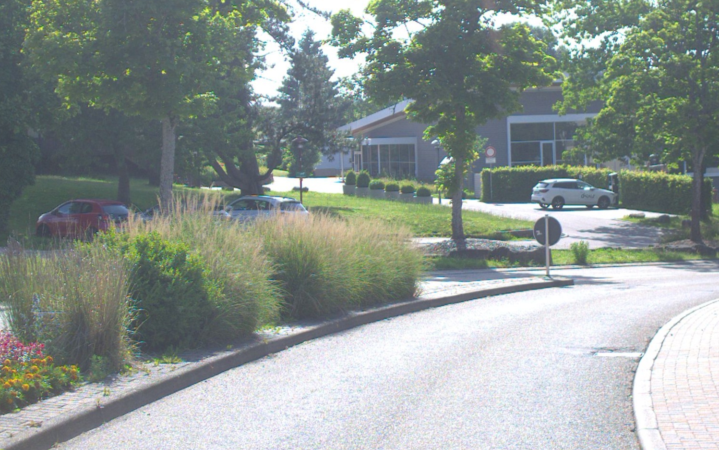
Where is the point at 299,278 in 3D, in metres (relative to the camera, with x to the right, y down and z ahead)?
(-0.70, 0.61, 18.98)

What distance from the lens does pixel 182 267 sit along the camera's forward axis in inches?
587

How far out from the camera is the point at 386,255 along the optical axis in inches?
860

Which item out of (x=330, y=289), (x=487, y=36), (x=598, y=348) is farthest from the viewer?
(x=487, y=36)

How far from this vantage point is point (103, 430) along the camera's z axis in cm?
1074

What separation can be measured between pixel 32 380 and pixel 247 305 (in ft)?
15.5

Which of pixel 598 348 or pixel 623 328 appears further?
pixel 623 328

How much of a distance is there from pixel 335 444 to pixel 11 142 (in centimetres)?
4200

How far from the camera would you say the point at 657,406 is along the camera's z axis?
1209cm

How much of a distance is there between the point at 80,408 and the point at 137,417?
523 mm

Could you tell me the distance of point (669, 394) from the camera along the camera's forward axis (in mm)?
12886

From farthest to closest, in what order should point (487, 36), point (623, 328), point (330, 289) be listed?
point (487, 36) → point (623, 328) → point (330, 289)

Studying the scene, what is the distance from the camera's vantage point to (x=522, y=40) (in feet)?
149

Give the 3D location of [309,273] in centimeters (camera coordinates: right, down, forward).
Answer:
(-57, 55, 1905)

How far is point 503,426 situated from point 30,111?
1603 inches

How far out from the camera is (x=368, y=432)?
10.9m

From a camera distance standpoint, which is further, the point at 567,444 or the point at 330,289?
the point at 330,289

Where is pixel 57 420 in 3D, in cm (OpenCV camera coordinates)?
(-194, 125, 1057)

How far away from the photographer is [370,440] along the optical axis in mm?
10558

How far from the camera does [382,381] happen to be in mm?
14147

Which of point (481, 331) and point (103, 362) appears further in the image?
point (481, 331)

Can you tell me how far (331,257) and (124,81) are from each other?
1234cm

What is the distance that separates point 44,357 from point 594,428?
3.89 meters
